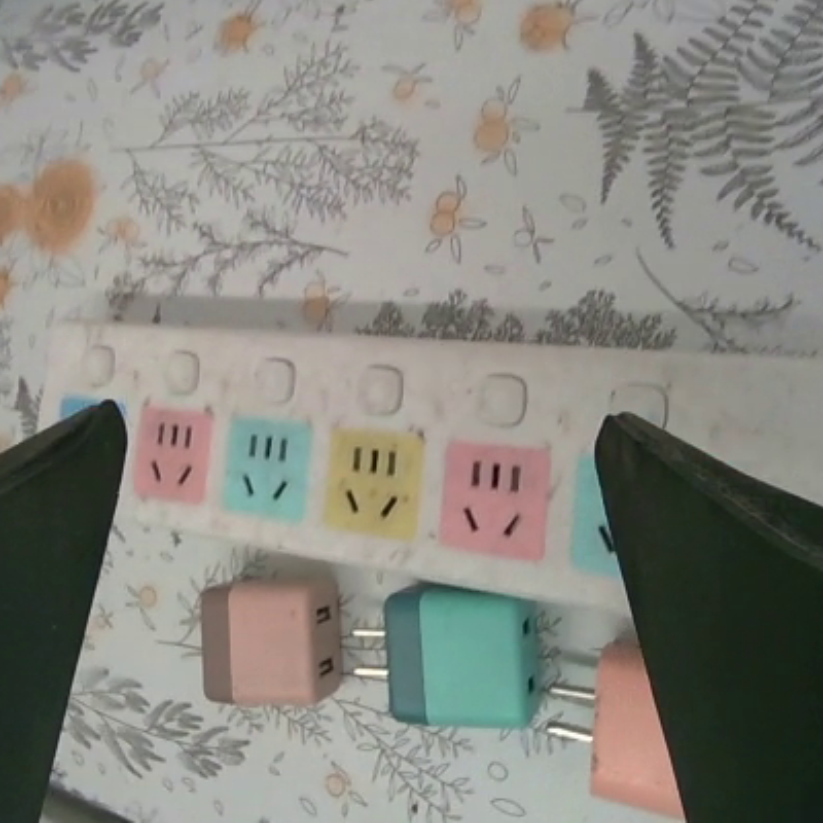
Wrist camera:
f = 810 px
Which direction, left or right, must x grow across the image so that the white power strip at (468, 402) gets a smaller x than the brownish-pink plug at (272, 645)? Answer: left
In a horizontally flipped copy of this image, which side of the white power strip at (468, 402) would the salmon plug at (632, 721) be on, right or left? Answer: left
Which side of the brownish-pink plug at (272, 645), left or right as the camera sees it, would you poke so that it slides farther from the teal plug at (463, 653)? Answer: right
